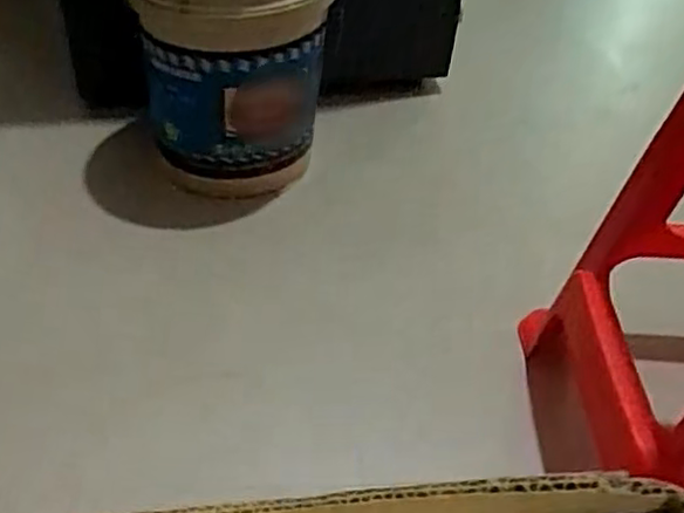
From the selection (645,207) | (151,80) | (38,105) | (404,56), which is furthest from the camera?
(38,105)

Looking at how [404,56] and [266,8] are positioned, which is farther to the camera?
[404,56]

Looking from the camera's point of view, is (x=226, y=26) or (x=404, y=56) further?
(x=404, y=56)

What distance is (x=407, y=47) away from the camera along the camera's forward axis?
3.959ft

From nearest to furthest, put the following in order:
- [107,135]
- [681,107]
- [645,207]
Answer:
[681,107], [645,207], [107,135]

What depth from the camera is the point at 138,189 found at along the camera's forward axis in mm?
1079

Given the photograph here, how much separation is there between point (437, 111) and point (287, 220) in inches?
13.31

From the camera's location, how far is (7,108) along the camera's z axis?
1.396 metres

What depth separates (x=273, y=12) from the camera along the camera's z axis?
85.3 centimetres

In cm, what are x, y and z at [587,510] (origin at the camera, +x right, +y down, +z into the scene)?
(7.8, 8.4, 26.4)

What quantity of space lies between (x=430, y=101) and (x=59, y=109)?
68.4cm

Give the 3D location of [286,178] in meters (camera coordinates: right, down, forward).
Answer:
(-0.082, -0.111, 1.057)

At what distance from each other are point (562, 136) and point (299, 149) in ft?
1.424

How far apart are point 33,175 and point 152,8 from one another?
1.117ft

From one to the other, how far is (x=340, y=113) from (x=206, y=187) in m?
0.254

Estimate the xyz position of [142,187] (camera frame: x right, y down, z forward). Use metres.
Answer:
(-0.300, -0.104, 1.077)

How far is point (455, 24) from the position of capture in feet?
3.934

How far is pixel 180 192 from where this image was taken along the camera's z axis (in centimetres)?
105.9

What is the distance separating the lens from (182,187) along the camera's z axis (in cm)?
105.7

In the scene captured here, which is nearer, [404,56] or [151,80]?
[151,80]

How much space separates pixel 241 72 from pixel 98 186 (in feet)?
1.090

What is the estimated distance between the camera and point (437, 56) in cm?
122.8

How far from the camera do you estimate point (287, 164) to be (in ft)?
3.394
